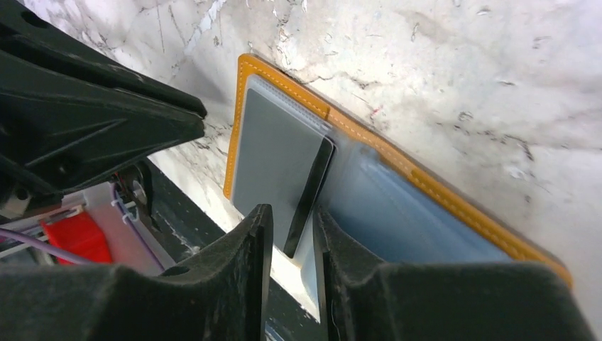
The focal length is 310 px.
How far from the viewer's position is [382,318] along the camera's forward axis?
3.4 cm

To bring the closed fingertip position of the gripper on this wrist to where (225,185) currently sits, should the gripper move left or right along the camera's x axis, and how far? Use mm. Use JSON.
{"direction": "left", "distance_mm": 47}

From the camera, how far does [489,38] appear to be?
0.087m

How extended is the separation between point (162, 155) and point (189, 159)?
0.173 ft

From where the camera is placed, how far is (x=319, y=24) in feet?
0.405

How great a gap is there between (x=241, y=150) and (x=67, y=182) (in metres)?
0.090

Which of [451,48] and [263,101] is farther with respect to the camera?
[263,101]

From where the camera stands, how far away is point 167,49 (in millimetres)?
210

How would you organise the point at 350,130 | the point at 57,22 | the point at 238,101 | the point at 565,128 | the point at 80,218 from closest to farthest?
the point at 565,128, the point at 350,130, the point at 238,101, the point at 57,22, the point at 80,218

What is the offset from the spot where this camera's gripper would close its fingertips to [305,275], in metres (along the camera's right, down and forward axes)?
(0.007, 0.042, 0.033)

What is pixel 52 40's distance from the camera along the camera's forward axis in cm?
13.4

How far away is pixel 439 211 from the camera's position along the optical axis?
0.107m

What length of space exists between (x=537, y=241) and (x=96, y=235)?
753mm

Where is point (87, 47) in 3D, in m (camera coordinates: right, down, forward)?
(-0.101, -0.059, 0.143)

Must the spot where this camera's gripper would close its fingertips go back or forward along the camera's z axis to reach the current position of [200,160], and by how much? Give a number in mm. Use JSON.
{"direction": "forward", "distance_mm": 85}

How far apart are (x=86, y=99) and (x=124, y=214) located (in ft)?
1.207

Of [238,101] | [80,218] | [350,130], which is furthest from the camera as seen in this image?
[80,218]

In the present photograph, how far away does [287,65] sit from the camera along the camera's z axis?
0.467 feet

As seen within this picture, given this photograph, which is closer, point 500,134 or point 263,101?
point 500,134

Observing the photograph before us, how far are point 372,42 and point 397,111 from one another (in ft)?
0.088

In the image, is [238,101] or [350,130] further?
[238,101]

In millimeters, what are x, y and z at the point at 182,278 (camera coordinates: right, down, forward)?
(-25, 22, 63)

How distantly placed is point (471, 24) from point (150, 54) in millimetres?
221

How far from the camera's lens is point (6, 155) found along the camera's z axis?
0.131 metres

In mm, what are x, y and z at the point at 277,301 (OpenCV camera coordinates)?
(-20, 98, 233)

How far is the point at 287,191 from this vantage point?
159mm

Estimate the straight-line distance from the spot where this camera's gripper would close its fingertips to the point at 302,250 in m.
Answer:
0.034
